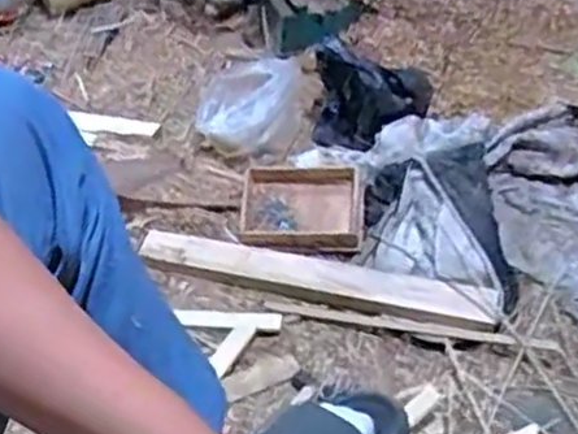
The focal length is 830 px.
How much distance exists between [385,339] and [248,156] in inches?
13.49

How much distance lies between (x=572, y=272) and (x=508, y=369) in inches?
6.47

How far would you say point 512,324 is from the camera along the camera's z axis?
3.195ft

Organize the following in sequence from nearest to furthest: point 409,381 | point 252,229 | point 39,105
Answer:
point 39,105, point 409,381, point 252,229

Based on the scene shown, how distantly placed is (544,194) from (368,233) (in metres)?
0.254

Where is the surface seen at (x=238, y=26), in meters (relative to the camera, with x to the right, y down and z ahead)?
(-0.085, -0.316, 1.400)

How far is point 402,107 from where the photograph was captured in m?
1.150

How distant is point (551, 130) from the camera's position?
1.149m

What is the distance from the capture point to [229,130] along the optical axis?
119.3 centimetres

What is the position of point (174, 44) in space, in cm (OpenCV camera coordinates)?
(-20.0, -30.1, 146.4)

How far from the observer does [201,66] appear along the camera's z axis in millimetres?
1382

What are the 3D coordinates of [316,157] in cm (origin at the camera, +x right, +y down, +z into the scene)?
(3.7, -8.2, 116.2)

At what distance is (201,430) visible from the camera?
0.441 m

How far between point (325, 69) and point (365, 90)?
0.075 meters

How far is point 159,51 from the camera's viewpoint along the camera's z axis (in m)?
1.458

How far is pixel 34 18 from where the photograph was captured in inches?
58.82

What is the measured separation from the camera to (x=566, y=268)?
1.032 m

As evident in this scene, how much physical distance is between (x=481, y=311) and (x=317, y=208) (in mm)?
258

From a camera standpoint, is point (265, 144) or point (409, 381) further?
point (265, 144)

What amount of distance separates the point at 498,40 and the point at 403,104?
1.098ft

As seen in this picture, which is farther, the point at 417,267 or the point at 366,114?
the point at 366,114

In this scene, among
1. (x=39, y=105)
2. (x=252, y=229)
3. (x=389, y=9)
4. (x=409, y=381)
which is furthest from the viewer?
(x=389, y=9)

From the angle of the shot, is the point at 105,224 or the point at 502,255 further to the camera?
the point at 502,255
